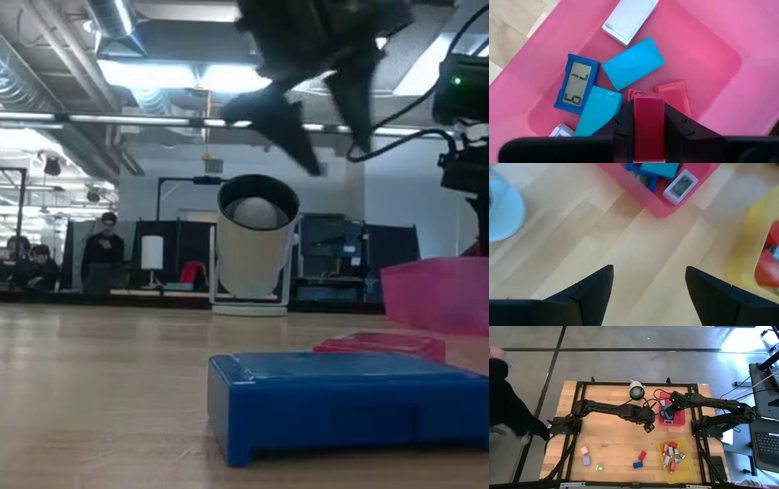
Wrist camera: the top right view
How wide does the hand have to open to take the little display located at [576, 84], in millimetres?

I'd say 32 millimetres.

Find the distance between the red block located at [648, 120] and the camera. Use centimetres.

8 centimetres or so.

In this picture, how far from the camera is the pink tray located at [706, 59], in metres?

That's 0.18 metres.

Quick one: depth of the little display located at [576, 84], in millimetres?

Around 163 millimetres.

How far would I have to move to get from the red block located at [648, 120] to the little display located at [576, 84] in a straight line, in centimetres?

Estimated: 11 centimetres.

